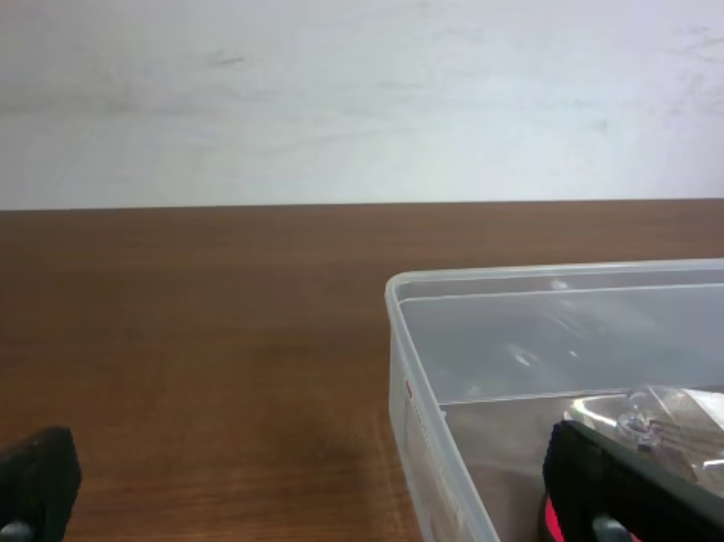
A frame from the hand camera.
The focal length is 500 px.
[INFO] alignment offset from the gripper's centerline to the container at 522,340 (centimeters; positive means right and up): +13, -10
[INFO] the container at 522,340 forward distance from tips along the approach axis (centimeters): 19
